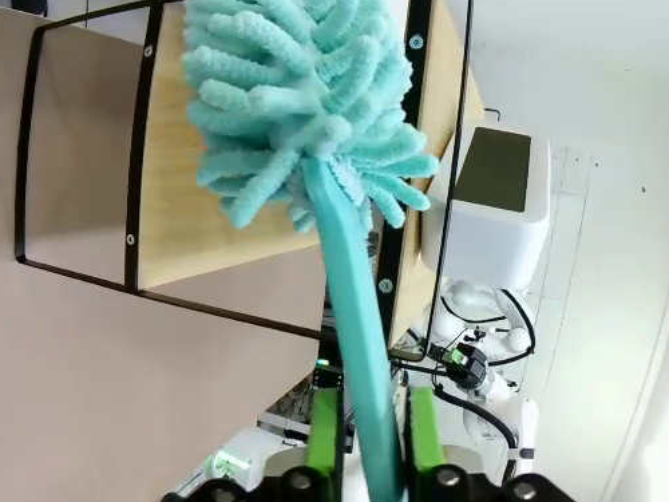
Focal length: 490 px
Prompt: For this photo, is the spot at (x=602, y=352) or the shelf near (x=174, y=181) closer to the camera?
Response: That's the shelf near (x=174, y=181).

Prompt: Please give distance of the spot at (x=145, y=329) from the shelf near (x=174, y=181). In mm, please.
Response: Around 298 mm, point to point.

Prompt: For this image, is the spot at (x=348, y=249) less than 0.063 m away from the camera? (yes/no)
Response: no

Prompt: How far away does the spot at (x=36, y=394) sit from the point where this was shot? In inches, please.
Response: 16.1 in.

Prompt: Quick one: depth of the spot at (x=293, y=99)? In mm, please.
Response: 112 mm.

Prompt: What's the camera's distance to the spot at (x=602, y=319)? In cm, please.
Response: Estimated at 334.7 cm.

